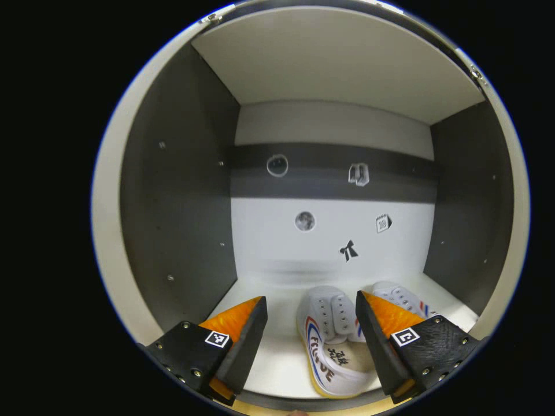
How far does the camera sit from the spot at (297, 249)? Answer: 35.9 cm.
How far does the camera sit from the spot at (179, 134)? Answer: 19.2 cm.
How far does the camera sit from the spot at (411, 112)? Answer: 28.1 cm.
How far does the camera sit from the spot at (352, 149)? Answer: 32.4 cm.
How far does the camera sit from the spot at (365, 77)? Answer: 20.7 cm.
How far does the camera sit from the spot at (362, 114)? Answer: 31.6 cm.
